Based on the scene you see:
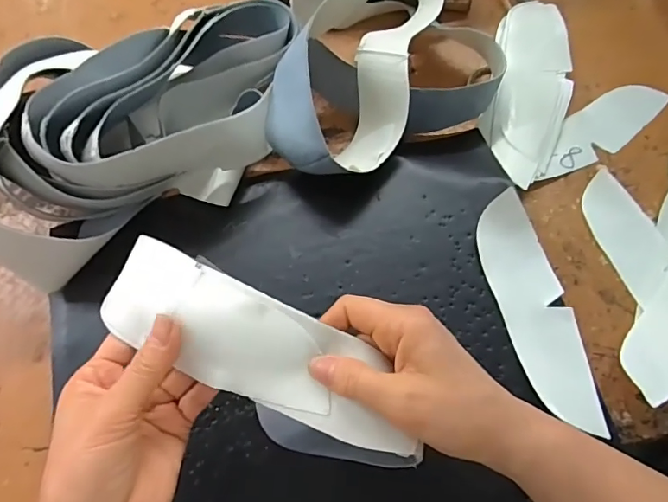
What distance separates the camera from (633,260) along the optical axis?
0.428 meters

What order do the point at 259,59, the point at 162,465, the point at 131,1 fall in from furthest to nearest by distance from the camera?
the point at 131,1, the point at 259,59, the point at 162,465

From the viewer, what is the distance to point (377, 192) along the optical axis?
1.470 feet

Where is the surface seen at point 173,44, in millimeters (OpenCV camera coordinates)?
(-136, -175, 421)

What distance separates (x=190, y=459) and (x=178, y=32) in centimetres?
34.4

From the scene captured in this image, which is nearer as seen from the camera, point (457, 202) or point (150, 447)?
point (150, 447)

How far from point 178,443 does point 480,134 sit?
0.380 m

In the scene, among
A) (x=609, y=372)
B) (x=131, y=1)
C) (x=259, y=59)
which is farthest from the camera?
(x=131, y=1)

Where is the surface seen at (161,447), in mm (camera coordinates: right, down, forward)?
(-102, 116, 294)

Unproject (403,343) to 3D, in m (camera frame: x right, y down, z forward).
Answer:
(0.039, 0.052, 0.271)

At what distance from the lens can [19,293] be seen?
0.452m

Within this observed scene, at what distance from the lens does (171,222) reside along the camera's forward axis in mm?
433

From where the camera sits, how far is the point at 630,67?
498 millimetres

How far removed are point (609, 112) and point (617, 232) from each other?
0.129 metres

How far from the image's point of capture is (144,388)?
0.889 ft

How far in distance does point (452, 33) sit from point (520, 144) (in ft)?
0.453

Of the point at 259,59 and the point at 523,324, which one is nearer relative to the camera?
the point at 523,324

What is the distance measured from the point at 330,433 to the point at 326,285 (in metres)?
0.152

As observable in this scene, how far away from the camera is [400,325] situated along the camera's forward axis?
0.894 feet

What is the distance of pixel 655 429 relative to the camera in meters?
0.367

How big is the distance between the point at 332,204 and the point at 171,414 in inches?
8.85

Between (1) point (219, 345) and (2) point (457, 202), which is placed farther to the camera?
(2) point (457, 202)

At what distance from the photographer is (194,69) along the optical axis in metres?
0.471
